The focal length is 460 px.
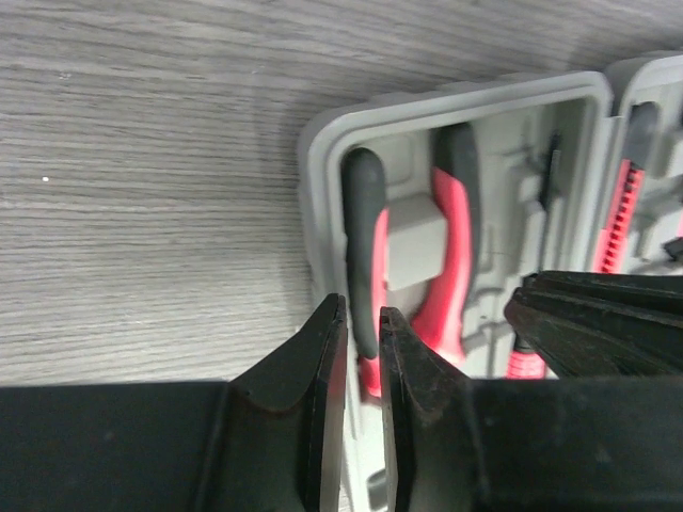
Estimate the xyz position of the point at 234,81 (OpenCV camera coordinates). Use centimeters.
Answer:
(-3.1, -5.0, 13.5)

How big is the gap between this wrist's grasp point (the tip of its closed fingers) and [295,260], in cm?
3.6

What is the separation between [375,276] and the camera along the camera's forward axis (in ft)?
0.508

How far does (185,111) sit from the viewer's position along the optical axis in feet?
0.439

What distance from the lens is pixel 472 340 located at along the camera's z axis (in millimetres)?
214

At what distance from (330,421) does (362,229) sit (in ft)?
0.229

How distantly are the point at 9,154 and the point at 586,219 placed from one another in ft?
0.667

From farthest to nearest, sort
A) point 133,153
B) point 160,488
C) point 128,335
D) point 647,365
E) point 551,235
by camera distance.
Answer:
point 551,235
point 128,335
point 133,153
point 647,365
point 160,488

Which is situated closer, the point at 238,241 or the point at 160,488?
the point at 160,488

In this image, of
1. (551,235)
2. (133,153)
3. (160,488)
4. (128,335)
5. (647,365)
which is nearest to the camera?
(160,488)

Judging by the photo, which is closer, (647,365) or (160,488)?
(160,488)

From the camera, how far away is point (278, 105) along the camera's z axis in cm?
14.3

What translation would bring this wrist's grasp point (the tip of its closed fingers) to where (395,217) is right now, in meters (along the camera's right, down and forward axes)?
(0.012, -0.032, 0.012)

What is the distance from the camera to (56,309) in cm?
14.3

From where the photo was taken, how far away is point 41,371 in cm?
15.0

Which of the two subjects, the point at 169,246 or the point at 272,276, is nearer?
the point at 169,246

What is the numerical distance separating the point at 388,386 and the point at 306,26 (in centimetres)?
10.8

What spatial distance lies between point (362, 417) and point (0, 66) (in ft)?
0.531

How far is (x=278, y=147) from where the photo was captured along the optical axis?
0.489ft

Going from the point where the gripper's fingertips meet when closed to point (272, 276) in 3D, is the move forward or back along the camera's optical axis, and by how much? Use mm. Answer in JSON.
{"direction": "forward", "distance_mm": 20}

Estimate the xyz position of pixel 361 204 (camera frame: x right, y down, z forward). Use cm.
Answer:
(0.6, -1.6, 14.2)

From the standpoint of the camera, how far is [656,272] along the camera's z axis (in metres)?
0.256

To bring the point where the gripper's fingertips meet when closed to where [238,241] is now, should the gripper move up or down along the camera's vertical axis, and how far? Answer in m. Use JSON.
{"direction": "up", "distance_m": 0.024}

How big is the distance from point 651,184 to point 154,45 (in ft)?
0.757

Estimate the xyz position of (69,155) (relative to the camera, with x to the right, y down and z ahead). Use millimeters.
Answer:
(-72, -27, 127)

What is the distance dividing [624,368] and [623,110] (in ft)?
0.354

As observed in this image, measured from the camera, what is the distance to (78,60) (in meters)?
0.118
